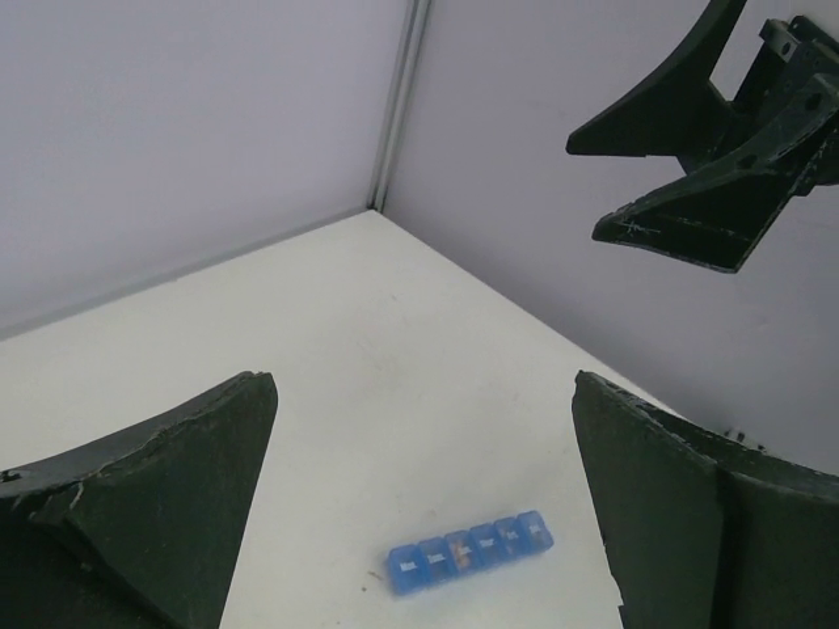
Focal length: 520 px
| the blue organiser strip at pixel column 417, row 566_width | 38 millimetres |
